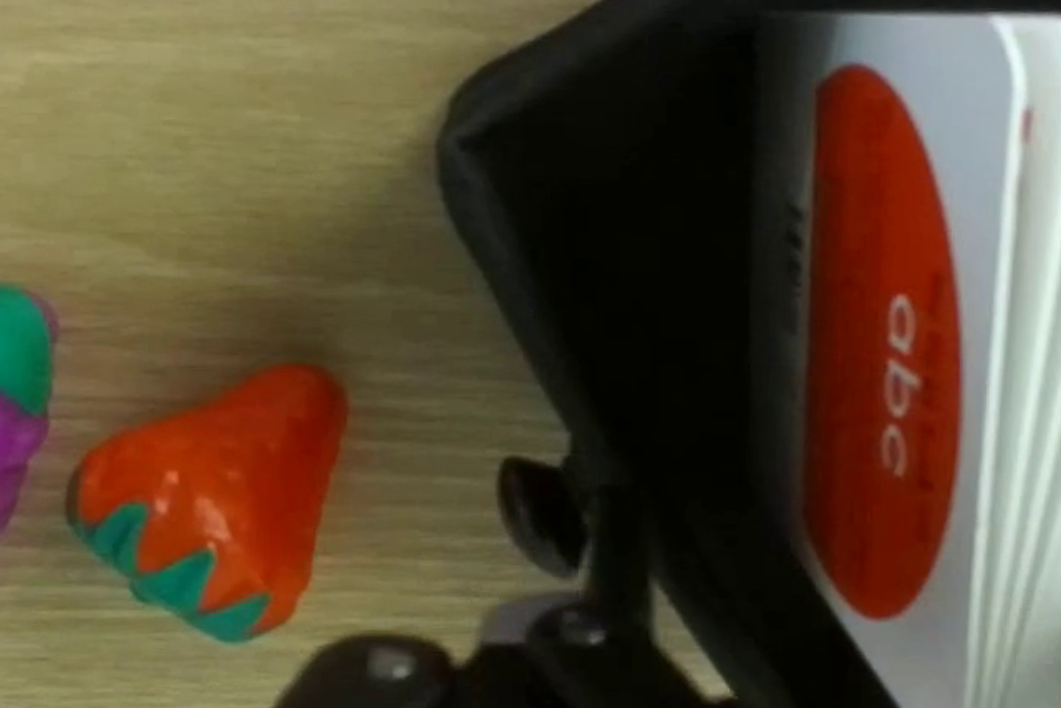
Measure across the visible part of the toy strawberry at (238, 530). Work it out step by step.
Real size ≈ 4.2 cm
Edge pixels: (186, 409), (279, 624)
Apparent size = √((279 − 186)² + (624 − 409)²) = 234 px
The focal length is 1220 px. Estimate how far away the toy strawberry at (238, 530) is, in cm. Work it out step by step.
Depth = focal length × real size / apparent size = 1220 × 4.2 / 234 = 21.9 cm
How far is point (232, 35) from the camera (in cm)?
21.8
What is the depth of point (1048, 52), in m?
0.13
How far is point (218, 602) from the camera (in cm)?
20.7
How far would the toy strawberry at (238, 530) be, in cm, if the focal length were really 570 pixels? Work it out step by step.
Depth = focal length × real size / apparent size = 570 × 4.2 / 234 = 10.2 cm
